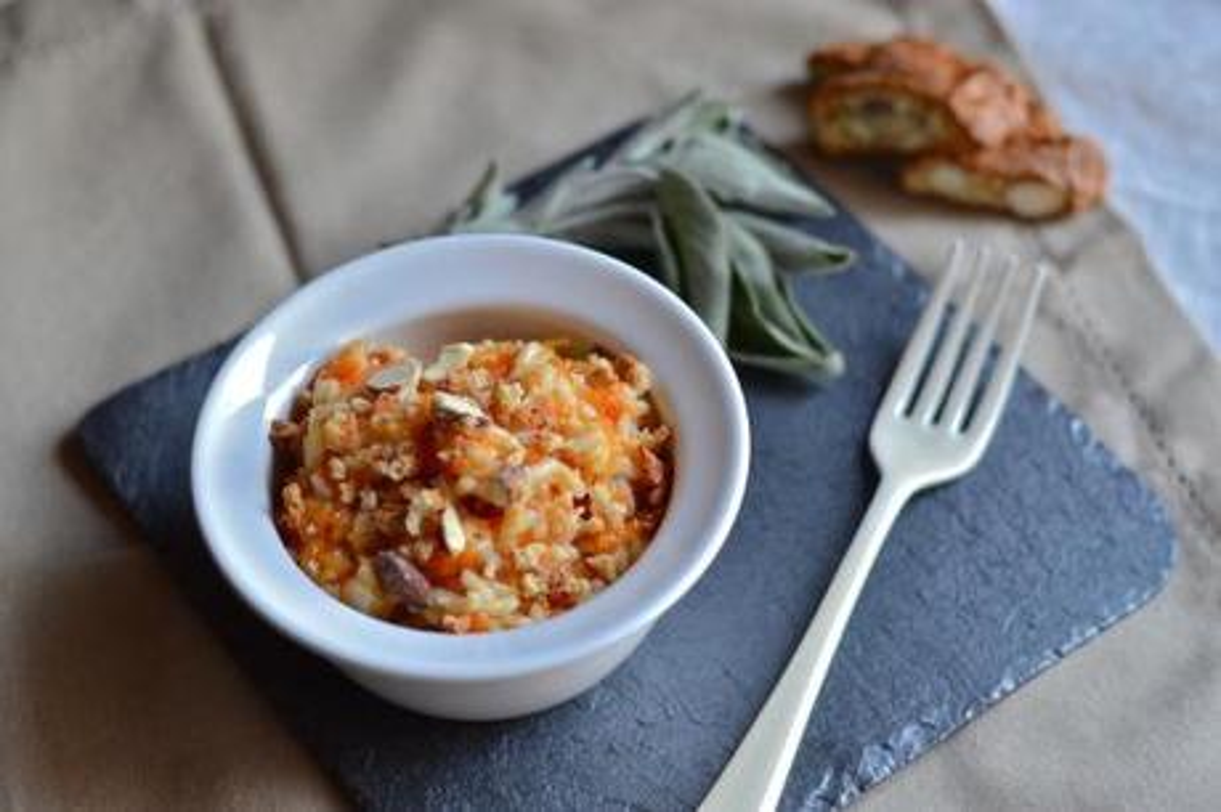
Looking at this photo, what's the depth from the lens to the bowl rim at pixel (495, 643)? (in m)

0.520 m

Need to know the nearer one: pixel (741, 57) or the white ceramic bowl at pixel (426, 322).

the white ceramic bowl at pixel (426, 322)

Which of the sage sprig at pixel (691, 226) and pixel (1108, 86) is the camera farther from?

pixel (1108, 86)

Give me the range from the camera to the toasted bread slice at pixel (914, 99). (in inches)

26.3 in

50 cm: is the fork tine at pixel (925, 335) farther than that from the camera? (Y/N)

Y

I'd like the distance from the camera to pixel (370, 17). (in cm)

72.1 cm

